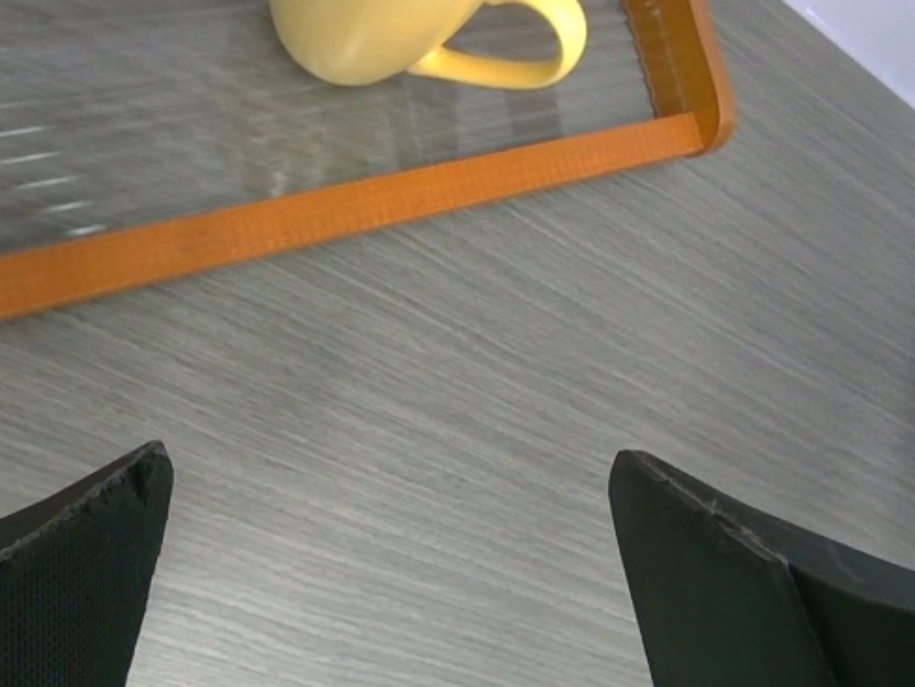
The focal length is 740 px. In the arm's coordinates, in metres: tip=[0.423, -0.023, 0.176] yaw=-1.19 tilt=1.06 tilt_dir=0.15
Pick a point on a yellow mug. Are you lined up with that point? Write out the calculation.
Yellow mug: at (363, 14)
Spot straight below the gripper: (252, 470)
Gap right in the picture ≈ 0.015 m
Gap up in the picture ≈ 0.144 m
Picture right, in the arm's axes = (cos(yaw), sin(yaw)) = (cos(-1.19), sin(-1.19)) = (0.372, -0.928)
Picture up, in the arm's axes = (-sin(yaw), cos(yaw)) = (0.928, 0.372)
Move = gap right × picture right + gap up × picture up = 0.015 × (0.372, -0.928) + 0.144 × (0.928, 0.372) = (0.139, 0.040) m
New position = tip + move = (0.423, -0.023) + (0.139, 0.040) = (0.562, 0.017) m
Distance to move = √(0.139² + 0.040²) = 0.145 m
Lined up (within 0.02 m)? 0.145 ≥ 0.02, so no
